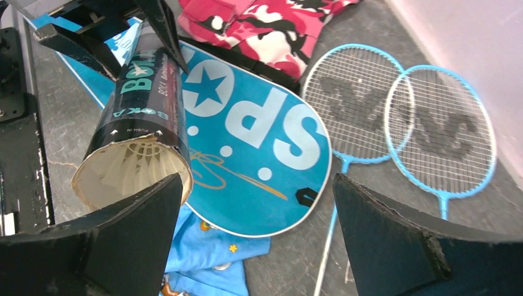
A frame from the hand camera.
Projected onto the approach axis, the distance from the fingertips to the blue cloth at (204, 268) comes to 2.3 centimetres.
The fingertips would come level with the pink camouflage bag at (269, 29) after a forward move of 38.8 centimetres.
Measured left/right from the fingertips, the pink camouflage bag sits 1.9 centimetres to the right.
To center on the blue cloth at (204, 268), the arm must translate left.
